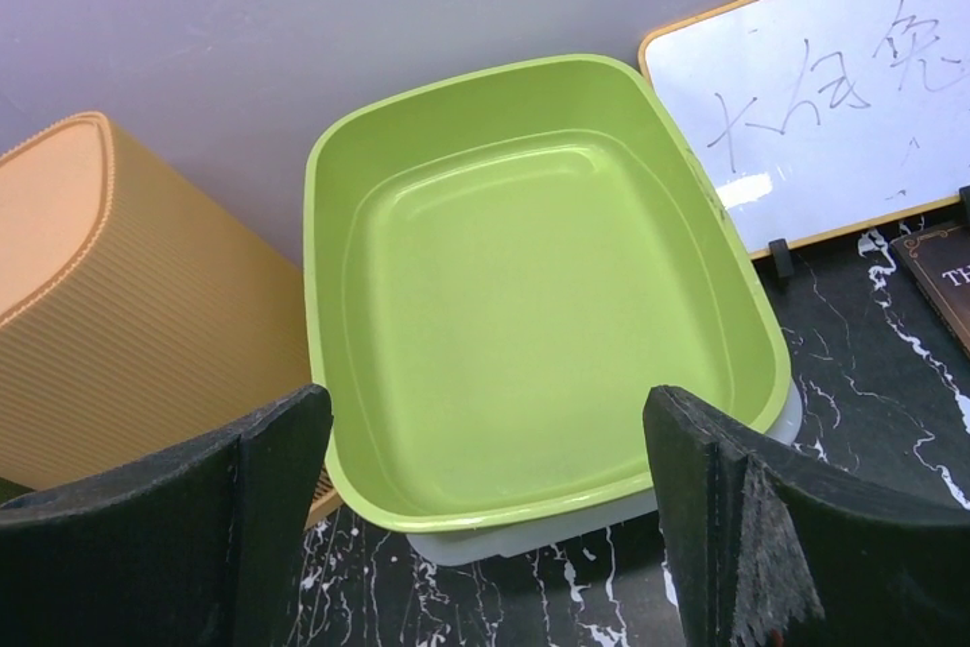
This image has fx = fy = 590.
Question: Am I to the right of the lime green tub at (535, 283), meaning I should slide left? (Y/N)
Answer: N

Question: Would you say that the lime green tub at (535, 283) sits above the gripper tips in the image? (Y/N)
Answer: Y.

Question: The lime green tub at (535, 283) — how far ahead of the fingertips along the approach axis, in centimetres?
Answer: It's 24.8 centimetres.

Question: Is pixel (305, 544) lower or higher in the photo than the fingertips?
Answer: In the photo, pixel (305, 544) appears lower than the fingertips.

